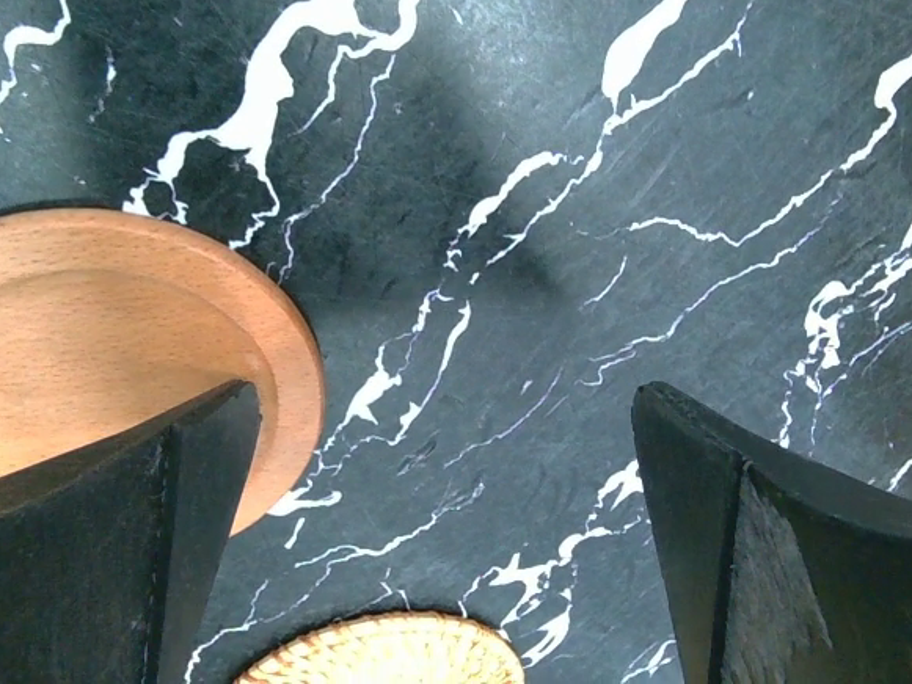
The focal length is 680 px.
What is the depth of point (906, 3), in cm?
15.5
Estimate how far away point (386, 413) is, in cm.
17.3
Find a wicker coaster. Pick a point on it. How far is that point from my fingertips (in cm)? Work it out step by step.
Where the fingertips would meet: at (439, 395), depth ≈ 14.9 cm
Wicker coaster: at (412, 645), depth ≈ 21.2 cm
Ahead = object depth − fingertip depth = 21.2 − 14.9 = 6.3 cm
Right of the fingertips ≈ -1.2 cm
Down from the fingertips ≈ 8.6 cm
Straight-line distance = √(ahead² + right² + down²) = √(6.3² + (-1.2)² + 8.6²) = 10.7 cm
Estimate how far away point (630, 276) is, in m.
0.17
